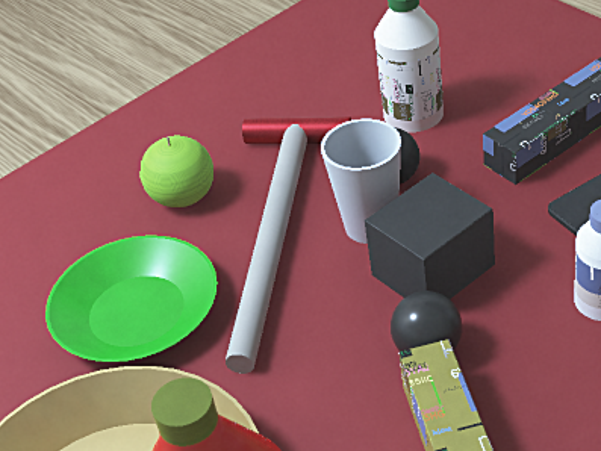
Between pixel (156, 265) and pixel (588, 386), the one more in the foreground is pixel (588, 386).
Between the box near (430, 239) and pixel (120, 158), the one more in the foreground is the box near (430, 239).
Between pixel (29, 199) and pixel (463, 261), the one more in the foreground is pixel (463, 261).
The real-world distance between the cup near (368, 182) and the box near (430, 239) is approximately 3in.
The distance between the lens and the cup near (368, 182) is 40in.
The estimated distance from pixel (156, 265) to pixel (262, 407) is 8in.
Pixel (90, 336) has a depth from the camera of 41in.
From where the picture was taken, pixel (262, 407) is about 38in away.
